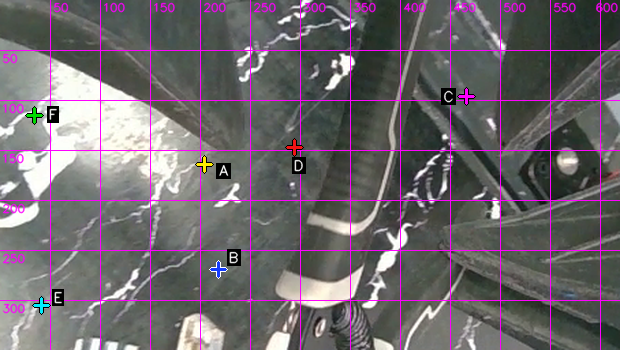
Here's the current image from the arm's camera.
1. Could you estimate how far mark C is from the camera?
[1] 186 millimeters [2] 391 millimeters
2
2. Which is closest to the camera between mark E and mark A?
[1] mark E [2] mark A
1
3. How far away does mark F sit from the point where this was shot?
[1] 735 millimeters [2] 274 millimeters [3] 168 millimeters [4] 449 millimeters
2
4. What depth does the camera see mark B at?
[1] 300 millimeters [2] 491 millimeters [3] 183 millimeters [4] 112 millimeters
1
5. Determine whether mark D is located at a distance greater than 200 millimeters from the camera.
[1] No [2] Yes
2
